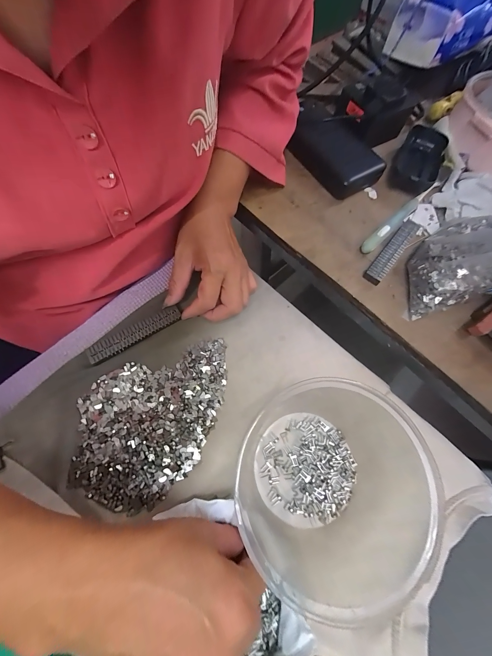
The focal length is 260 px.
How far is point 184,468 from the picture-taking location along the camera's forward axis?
0.232 metres

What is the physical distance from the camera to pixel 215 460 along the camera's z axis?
0.238 metres

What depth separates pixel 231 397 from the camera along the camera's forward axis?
26.1 cm

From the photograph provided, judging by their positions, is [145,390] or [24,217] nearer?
[24,217]

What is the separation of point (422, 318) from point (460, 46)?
1.298ft

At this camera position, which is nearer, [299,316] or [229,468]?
[229,468]

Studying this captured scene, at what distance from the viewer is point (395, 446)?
211 mm

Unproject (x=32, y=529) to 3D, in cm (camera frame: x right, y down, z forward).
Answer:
(-10.5, 9.9, 12.7)

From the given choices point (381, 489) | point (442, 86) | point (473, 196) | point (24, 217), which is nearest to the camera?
point (24, 217)

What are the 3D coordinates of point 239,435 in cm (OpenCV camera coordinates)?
(-0.6, 10.2, 24.7)

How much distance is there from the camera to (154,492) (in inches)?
8.78

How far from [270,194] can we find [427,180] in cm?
19.4

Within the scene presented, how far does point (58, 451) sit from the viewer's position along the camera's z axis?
23.1 centimetres

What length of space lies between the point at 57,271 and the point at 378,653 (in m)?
0.401

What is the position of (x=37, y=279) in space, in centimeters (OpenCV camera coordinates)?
(-19.9, -4.7, 24.7)

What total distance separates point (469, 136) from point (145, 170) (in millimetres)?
400

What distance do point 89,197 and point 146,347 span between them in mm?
144

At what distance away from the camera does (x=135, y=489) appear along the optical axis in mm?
221

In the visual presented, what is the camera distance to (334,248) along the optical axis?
300mm

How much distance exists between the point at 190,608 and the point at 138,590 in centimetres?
2.8

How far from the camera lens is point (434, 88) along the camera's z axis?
39.9 cm

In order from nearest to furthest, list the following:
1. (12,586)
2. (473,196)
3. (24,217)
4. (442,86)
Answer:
(12,586) → (24,217) → (473,196) → (442,86)

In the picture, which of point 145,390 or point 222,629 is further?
point 145,390
